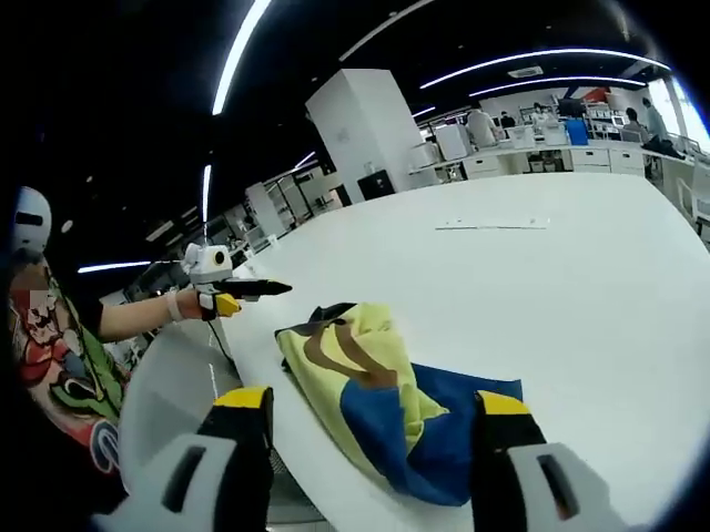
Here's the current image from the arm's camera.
### Find out if pixel 457,236 is farther than 100 centimeters from the camera
Reply YES or NO.
NO.

### Tell which is farther away: pixel 320,227 or pixel 454,163.
Pixel 454,163.

### From where this photo was taken, how far away is pixel 281,310? No need to be exact.
54 centimeters.

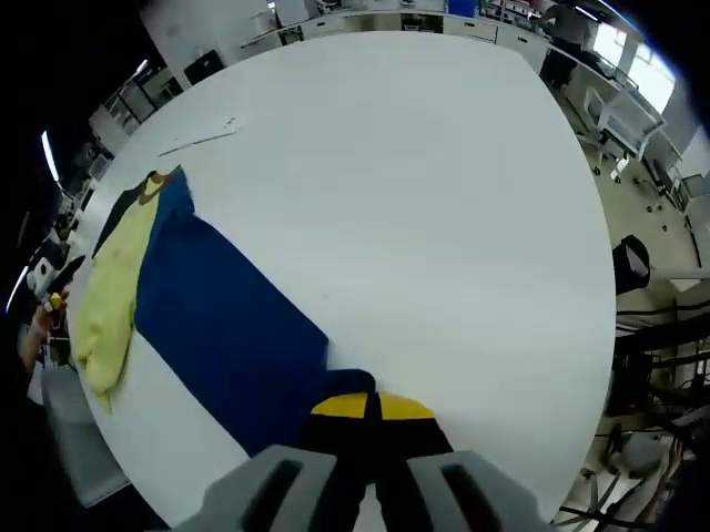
### Find out if pixel 478,175 is farther than 20 centimeters from the camera
Reply YES or NO.
NO.

### From where this photo was taken, how far away is pixel 435,346? No need to be exact.
12 centimeters.

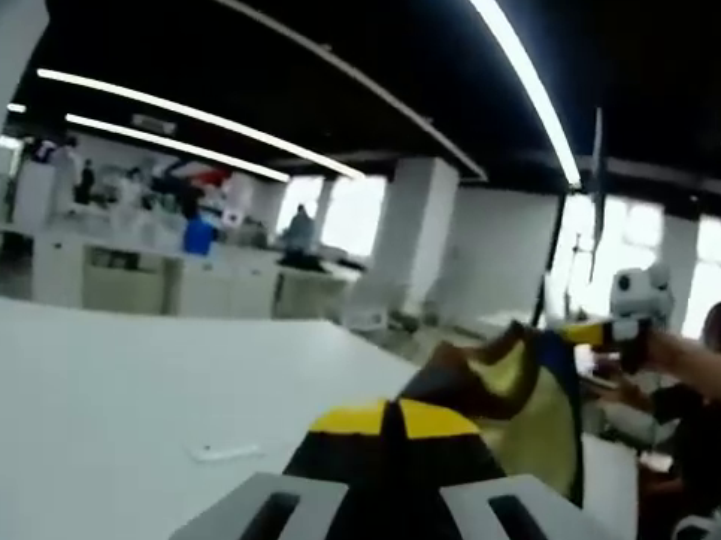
### Find out if pixel 366,240 is farther than 240 centimeters from the camera
Reply YES or NO.
YES.

### From where this photo was taken, how far away is pixel 333,203? No need to be exact.
596 centimeters.

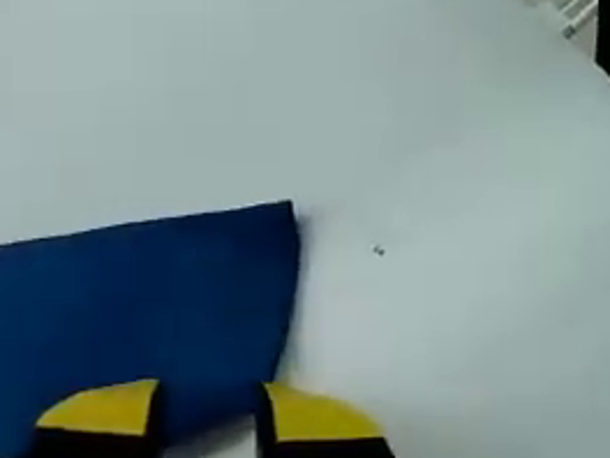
### Find out if pixel 576,24 is farther than 42 centimeters from the camera
Reply YES or NO.
YES.

### From where this photo was taken, how far away is pixel 551,304? No need to be exact.
11 centimeters.

